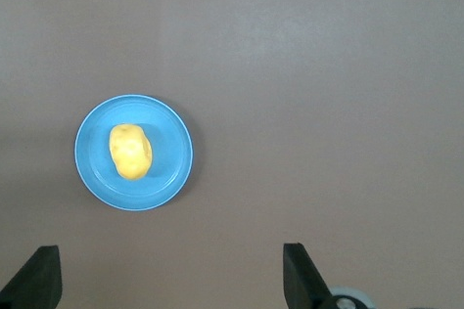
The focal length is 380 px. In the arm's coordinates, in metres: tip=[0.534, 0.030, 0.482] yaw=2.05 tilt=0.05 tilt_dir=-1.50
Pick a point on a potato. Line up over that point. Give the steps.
Potato: at (131, 152)
Spot straight below the gripper: (201, 120)
Gap right in the picture ≈ -0.110 m
Gap up in the picture ≈ -0.042 m
Picture right, in the arm's axes = (cos(yaw), sin(yaw)) = (cos(2.05), sin(2.05)) = (-0.461, 0.887)
Picture up, in the arm's axes = (-sin(yaw), cos(yaw)) = (-0.887, -0.461)
Move = gap right × picture right + gap up × picture up = -0.110 × (-0.461, 0.887) + (-0.042) × (-0.887, -0.461) = (0.088, -0.078) m
New position = tip + move = (0.534, 0.030) + (0.088, -0.078) = (0.622, -0.048) m
Distance to move = √(0.088² + (-0.078)²) = 0.118 m
Lined up before the move (within 0.02 m)? 0.118 ≥ 0.02, so no
